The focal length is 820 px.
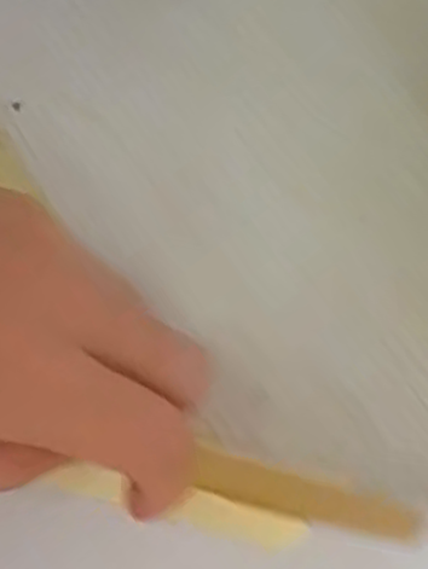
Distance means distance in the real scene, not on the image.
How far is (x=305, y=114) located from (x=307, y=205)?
0.134 ft

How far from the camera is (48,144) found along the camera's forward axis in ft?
0.97

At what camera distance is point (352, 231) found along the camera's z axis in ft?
0.97

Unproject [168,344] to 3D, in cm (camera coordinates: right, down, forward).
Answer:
(-1.1, 1.4, 20.2)

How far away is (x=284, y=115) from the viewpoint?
1.032ft

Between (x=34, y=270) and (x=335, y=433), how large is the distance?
0.376 ft

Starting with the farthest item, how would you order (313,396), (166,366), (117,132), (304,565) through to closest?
(117,132) → (313,396) → (304,565) → (166,366)

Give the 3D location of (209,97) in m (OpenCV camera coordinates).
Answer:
(-0.002, -0.073, 0.314)

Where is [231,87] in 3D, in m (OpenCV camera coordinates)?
(0.007, -0.077, 0.317)

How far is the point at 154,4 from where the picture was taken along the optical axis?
1.066 ft

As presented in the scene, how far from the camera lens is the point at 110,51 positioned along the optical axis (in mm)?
316

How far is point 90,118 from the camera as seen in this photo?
0.985 feet

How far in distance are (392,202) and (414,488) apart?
10.4cm

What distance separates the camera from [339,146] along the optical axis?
0.31 m

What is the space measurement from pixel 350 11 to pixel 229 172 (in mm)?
94

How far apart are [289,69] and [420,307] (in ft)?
0.36

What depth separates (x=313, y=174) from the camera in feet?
1.00

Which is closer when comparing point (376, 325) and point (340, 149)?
point (376, 325)

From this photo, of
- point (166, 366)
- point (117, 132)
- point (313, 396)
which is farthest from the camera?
point (117, 132)

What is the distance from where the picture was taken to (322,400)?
262 mm

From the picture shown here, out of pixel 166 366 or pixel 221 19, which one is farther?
pixel 221 19

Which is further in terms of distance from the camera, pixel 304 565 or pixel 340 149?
pixel 340 149

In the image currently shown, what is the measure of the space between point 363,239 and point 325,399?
0.06 meters
